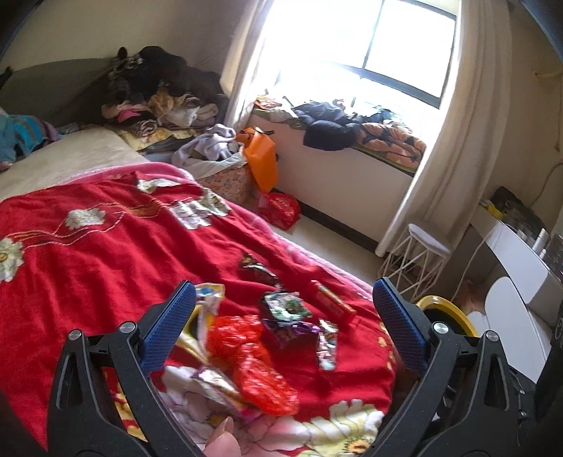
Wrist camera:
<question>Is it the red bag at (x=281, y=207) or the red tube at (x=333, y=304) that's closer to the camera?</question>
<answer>Should be the red tube.</answer>
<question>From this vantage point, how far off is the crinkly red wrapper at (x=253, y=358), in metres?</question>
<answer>I'd estimate 0.193 m.</answer>
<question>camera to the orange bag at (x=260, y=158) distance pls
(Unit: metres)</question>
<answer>About 1.418 m from the camera.</answer>
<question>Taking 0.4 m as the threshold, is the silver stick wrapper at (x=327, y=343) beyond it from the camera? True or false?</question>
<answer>False.</answer>
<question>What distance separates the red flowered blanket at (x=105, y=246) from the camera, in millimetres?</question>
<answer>That's 270 mm.</answer>
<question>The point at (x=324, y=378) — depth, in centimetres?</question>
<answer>Roughly 19.7 cm from the viewpoint.</answer>
